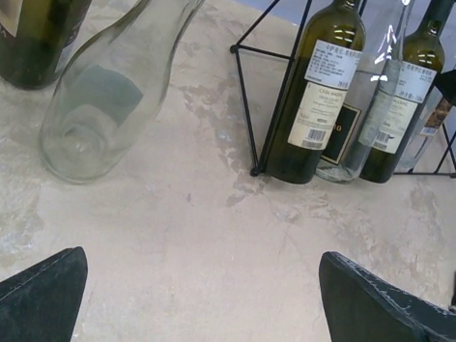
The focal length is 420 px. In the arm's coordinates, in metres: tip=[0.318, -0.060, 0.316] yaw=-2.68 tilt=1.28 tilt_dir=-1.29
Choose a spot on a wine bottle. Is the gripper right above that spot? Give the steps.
Wine bottle: pixel (332, 42)
Where the gripper would land: (49, 318)
Error right in the picture ≈ 0.227 m
Error up in the picture ≈ 0.297 m
Picture right, in the arm's axes = (cos(yaw), sin(yaw)) = (cos(-2.68), sin(-2.68)) = (-0.895, -0.445)
Picture up, in the arm's axes = (-sin(yaw), cos(yaw)) = (0.445, -0.895)
Move = error right × picture right + error up × picture up = 0.227 × (-0.895, -0.445) + 0.297 × (0.445, -0.895) = (-0.071, -0.367) m
New position = tip + move = (0.318, -0.060) + (-0.071, -0.367) = (0.247, -0.427) m
Distance to move = √((-0.071)² + (-0.367)²) = 0.374 m
Lined up (within 0.02 m)? 0.374 ≥ 0.02, so no
